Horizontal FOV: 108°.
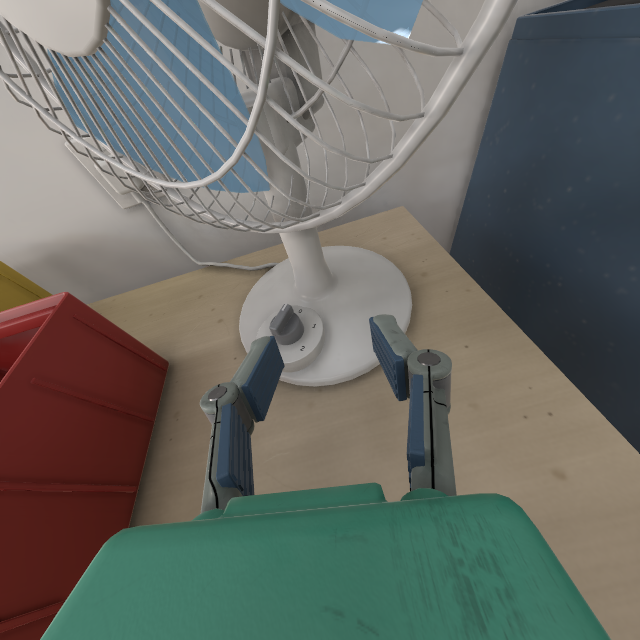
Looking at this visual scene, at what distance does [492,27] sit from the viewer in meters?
0.06

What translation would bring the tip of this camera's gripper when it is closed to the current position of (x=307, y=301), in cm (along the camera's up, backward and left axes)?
(3.8, -12.1, 1.6)

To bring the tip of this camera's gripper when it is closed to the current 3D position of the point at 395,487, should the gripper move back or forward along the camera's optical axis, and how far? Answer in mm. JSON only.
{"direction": "forward", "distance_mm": 43}

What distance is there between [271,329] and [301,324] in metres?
0.03

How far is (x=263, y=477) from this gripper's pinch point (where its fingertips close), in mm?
140

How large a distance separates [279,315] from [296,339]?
2.8 centimetres

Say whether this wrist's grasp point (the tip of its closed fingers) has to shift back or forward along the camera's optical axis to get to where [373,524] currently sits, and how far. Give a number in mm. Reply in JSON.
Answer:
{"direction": "back", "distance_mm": 91}

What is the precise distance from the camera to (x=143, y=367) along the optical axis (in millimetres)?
245

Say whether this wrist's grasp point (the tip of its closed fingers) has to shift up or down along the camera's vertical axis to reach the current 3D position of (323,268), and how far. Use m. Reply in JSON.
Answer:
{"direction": "up", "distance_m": 0.069}

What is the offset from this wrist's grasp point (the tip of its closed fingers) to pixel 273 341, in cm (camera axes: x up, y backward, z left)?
(0.6, -0.5, 2.9)

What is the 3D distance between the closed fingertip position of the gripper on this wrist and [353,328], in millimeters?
109

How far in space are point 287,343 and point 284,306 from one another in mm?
35

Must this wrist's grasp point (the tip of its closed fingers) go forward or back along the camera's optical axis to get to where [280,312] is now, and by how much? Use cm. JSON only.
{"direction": "forward", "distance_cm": 8.6}

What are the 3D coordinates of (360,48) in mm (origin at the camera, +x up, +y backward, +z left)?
(322, -273, -48)

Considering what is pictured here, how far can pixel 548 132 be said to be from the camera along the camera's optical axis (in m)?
0.27

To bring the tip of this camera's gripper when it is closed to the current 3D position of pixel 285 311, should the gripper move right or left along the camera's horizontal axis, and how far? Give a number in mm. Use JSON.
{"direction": "left", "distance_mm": 34}

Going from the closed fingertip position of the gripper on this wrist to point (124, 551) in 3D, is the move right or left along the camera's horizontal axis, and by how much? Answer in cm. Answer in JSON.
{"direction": "left", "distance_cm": 3.5}

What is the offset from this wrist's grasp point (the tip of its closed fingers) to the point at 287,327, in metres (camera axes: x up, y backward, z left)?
(0.011, -0.088, 0.033)

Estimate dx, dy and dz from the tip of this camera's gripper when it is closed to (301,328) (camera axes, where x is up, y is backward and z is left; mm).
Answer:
(10, -94, 20)

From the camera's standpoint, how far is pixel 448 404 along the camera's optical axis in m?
0.09
